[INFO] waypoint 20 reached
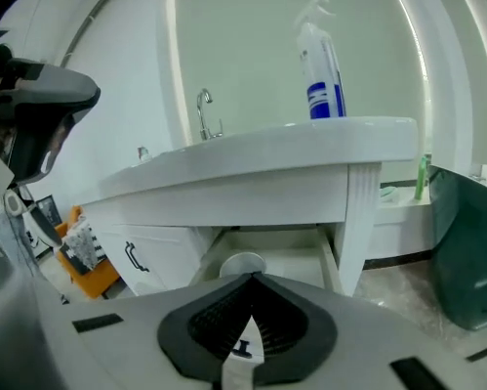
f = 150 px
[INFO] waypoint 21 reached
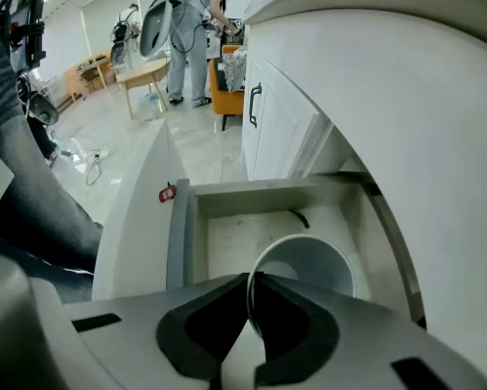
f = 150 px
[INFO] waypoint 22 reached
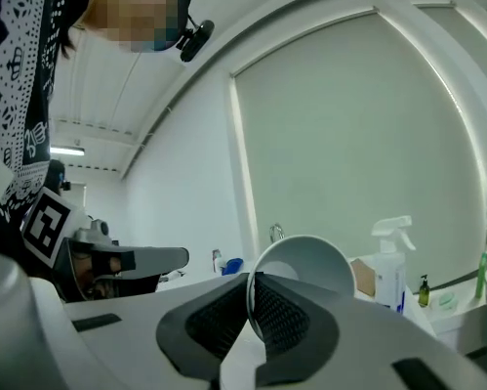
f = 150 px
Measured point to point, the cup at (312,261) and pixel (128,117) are 117.7in apart.
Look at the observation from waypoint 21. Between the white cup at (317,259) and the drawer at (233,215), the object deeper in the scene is the drawer.
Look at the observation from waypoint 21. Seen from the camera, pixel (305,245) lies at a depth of 4.0in.
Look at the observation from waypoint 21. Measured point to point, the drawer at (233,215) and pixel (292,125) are 5.8in apart.
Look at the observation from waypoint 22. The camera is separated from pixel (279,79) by 39.4in.
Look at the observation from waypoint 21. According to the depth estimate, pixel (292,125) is 7.2in from the camera.
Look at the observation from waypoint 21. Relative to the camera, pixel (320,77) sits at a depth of 4.2in.
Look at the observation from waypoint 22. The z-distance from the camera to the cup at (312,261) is 4.3in.
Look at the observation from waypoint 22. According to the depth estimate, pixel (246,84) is 47.8in from the camera.
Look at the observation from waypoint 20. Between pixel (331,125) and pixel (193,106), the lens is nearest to pixel (331,125).
